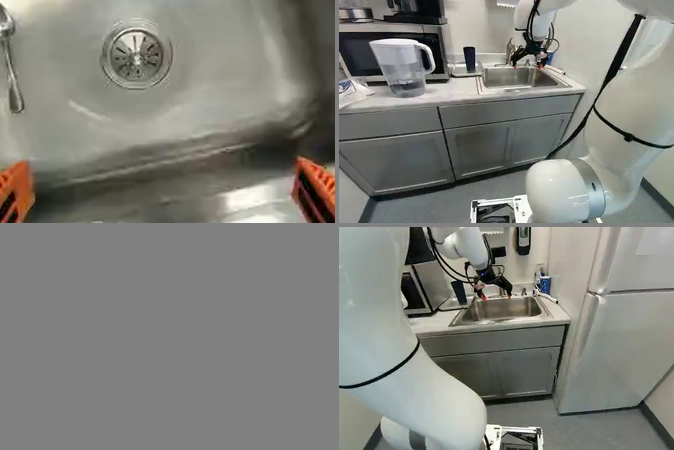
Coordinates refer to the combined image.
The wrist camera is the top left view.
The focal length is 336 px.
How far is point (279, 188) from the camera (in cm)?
29.4
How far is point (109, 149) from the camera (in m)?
0.50
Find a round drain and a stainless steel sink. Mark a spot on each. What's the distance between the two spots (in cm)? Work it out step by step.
Round drain: pixel (135, 55), depth: about 53.4 cm
Stainless steel sink: pixel (231, 35), depth: about 54.0 cm
Offset in the image plane: about 15.8 cm
Depth offset = 54.0 - 53.4 = 0.6 cm
Straight-line distance = sqrt(offset in the image plane^2 + depth offset^2) = sqrt(15.8^2 + 0.6^2) = 15.8 cm
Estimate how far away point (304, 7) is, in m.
0.48
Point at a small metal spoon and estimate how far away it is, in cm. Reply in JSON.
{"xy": [6, 52], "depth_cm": 51.7}
